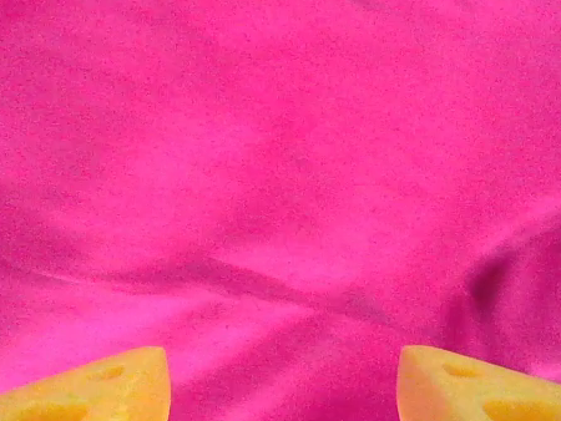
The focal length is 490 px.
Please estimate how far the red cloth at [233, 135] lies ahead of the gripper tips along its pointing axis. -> Approximately 0.105 m
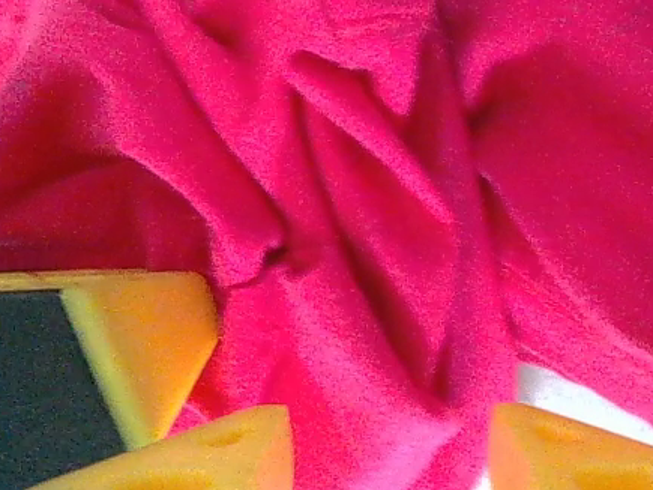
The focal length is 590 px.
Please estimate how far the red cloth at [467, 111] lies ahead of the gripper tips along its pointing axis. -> Approximately 0.053 m
